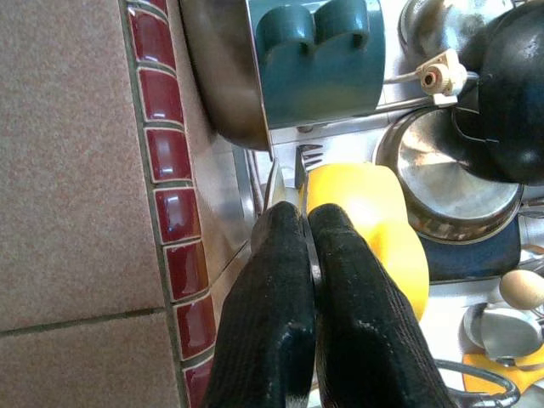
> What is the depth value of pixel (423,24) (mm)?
611 mm
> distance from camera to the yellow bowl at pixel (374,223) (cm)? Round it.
16 cm
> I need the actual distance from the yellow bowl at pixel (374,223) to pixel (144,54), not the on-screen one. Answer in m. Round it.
0.12 m
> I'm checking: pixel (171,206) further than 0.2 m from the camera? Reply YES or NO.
NO
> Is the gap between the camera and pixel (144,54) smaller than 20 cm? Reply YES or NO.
YES
